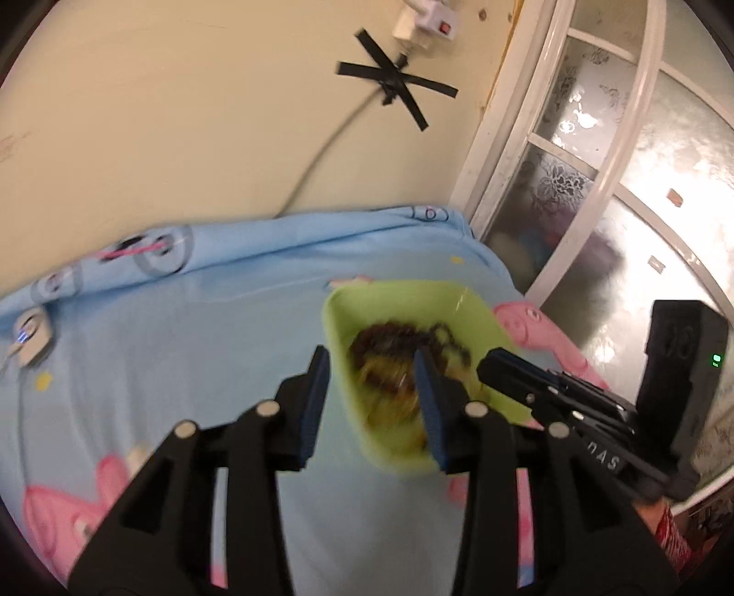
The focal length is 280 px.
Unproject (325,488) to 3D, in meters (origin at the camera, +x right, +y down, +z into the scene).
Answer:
(-0.032, 0.144, 0.168)

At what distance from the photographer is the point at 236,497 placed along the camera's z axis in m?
0.044

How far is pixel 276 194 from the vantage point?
1.112ft

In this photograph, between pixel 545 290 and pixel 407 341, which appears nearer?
pixel 407 341

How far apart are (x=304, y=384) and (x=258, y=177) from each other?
0.297 m

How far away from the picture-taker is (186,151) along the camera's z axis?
0.228 m

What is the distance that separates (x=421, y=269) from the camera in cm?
40.6

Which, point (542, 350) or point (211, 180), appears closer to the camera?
point (211, 180)

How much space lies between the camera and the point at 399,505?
0.549ft

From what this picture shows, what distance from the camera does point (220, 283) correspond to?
0.939ft

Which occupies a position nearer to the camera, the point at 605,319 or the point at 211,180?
the point at 211,180

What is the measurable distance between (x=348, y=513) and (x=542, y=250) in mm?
555

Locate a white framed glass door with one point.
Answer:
(573, 193)

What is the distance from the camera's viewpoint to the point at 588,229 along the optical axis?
1.208ft

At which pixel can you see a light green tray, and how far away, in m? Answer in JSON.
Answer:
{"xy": [348, 316], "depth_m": 0.265}

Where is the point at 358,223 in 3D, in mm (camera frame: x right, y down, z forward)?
(-17, -98, 405)

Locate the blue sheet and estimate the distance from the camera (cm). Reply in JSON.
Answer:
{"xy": [183, 348], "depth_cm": 21.6}

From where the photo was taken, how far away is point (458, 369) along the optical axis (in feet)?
0.893

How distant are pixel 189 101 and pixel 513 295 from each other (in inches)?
20.19

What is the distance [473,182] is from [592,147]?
268 millimetres
